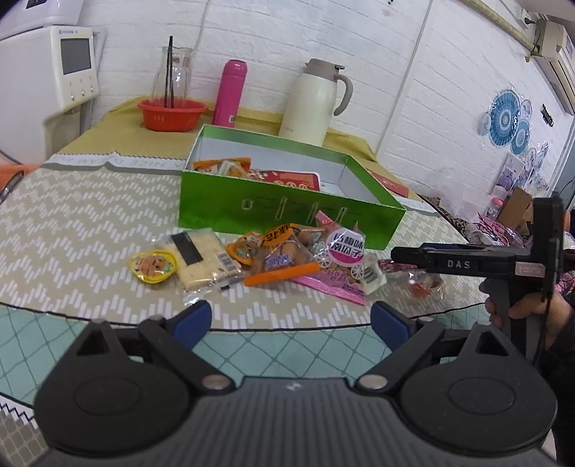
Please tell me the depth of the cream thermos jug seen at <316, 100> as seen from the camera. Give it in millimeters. From the viewpoint of this photo, the cream thermos jug seen at <316, 100> is 644 mm away.
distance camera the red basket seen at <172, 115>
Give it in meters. The estimated depth of the red basket seen at <172, 115> from the camera is 0.513 m.
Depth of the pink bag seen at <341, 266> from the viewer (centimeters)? The pink bag seen at <341, 266> is at a depth of 26.3 cm.
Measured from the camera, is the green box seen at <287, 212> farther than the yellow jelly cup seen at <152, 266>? Yes.
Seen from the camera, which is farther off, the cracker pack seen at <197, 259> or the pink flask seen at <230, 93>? Measured from the camera, the farther of the cracker pack seen at <197, 259> and the pink flask seen at <230, 93> is the pink flask.
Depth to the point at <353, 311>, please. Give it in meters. Measured from the camera, the point at <353, 311> is 0.255 m away.
